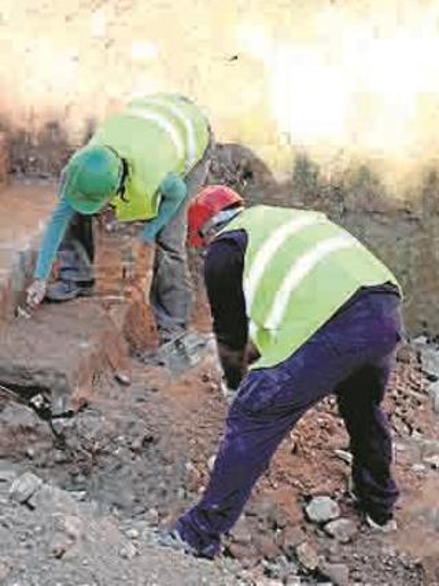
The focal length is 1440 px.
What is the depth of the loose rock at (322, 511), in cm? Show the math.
Endpoints: (304, 510), (340, 510)
Real size ~ 12.5 cm
Size in pixels = 340 - 304 = 36 px
Depth = focal length * real size / size in pixels = 1440 * 12.5 / 36 = 500.0 cm
